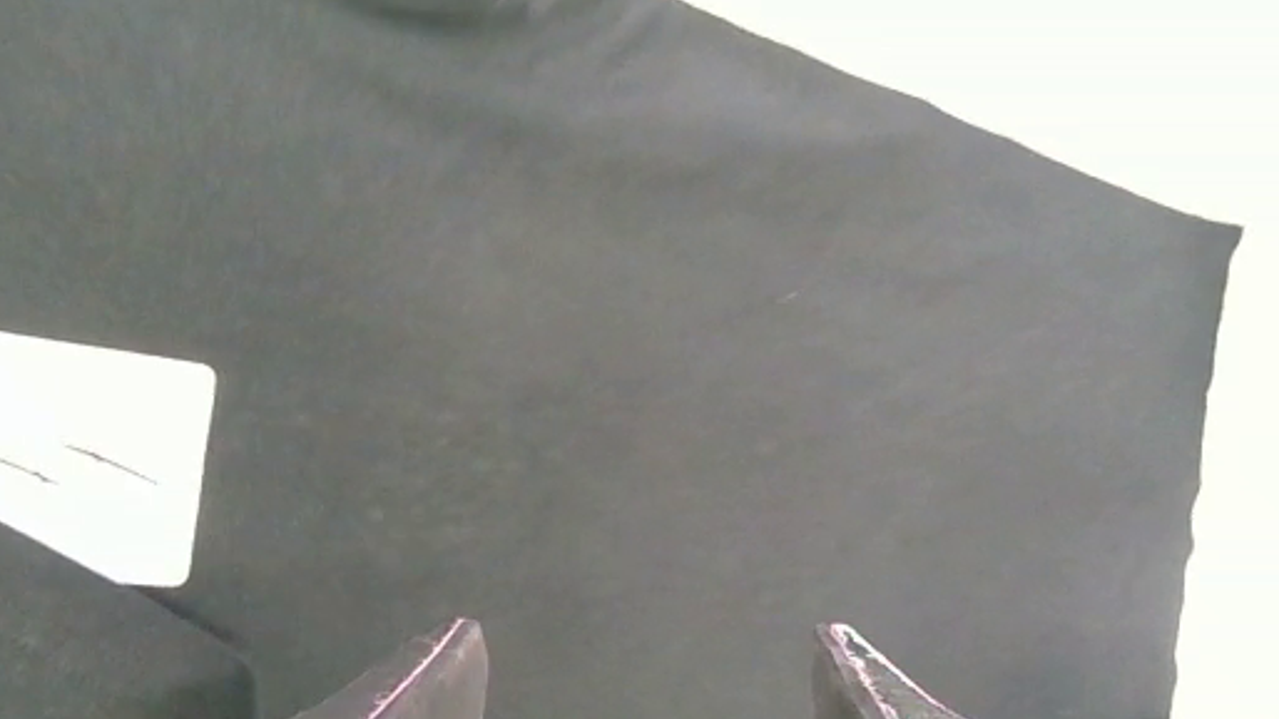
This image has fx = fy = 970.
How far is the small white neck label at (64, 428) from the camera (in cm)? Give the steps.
True span ≈ 4.2 cm
Opposite edges: (47, 543), (77, 347)
Span in pixels = √((77 − 47)² + (543 − 347)²) = 198 px
Depth = focal length × true span ÷ span in pixels = 970 × 4.2 ÷ 198 = 20.6 cm
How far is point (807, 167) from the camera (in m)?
0.315
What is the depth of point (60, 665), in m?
0.204
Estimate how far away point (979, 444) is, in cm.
37.2
